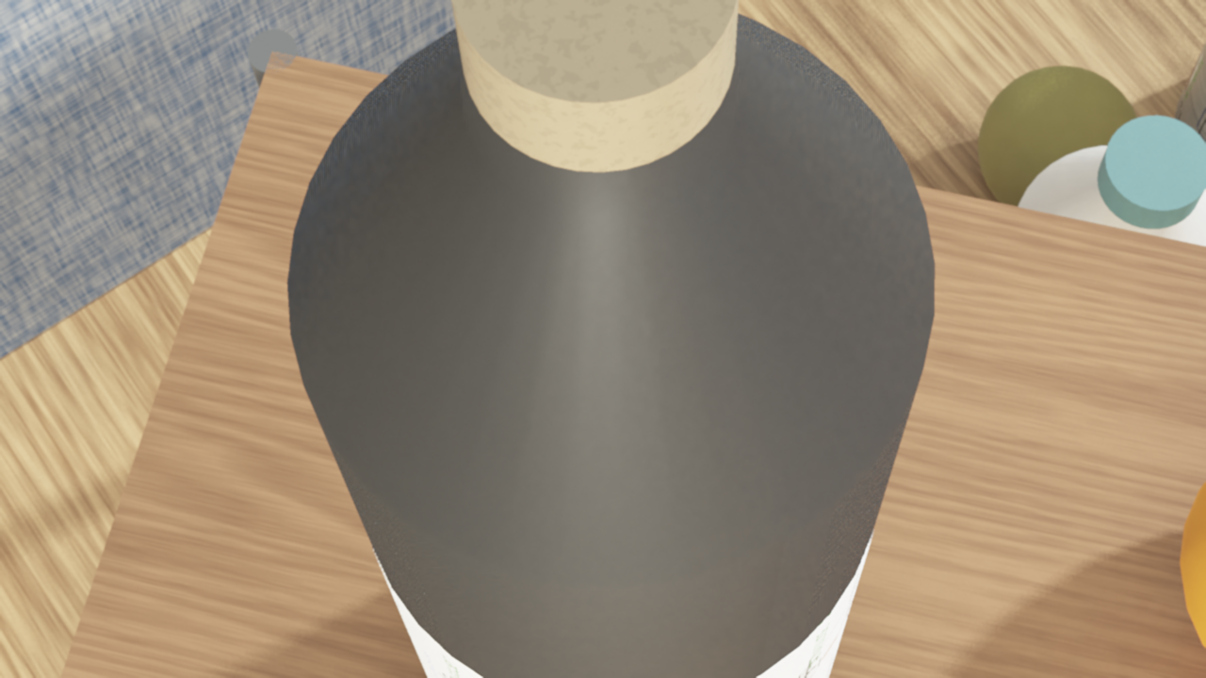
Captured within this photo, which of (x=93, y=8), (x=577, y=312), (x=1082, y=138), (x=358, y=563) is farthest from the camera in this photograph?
(x=93, y=8)

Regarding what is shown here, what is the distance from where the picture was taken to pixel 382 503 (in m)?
0.293

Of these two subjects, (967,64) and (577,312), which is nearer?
(577,312)

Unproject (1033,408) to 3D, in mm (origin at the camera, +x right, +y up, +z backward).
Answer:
(104, -17, -540)

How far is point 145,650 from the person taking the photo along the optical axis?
20.61 inches

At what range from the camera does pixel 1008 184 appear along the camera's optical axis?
0.794 m

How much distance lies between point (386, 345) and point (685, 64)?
0.069 meters

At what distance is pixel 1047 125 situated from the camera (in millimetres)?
781

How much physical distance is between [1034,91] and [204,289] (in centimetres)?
35.0

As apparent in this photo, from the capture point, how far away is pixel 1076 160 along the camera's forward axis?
683mm

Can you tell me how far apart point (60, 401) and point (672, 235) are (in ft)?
1.960

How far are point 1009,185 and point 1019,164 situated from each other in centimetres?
1.0

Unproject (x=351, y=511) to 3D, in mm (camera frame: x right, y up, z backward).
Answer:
(-60, -41, -535)

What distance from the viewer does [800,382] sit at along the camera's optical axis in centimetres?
27.6

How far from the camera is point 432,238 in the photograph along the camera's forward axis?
263mm

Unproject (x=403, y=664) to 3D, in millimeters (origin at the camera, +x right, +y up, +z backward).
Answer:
(-46, -76, -521)

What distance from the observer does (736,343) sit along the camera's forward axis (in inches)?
10.45

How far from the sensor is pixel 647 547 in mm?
283

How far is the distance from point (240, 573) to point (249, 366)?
5.3cm

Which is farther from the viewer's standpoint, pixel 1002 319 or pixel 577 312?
pixel 1002 319

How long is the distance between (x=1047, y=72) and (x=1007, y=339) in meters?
0.272

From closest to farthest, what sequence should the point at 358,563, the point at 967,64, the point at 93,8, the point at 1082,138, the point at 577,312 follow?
the point at 577,312, the point at 358,563, the point at 1082,138, the point at 967,64, the point at 93,8

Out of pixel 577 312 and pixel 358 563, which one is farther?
pixel 358 563
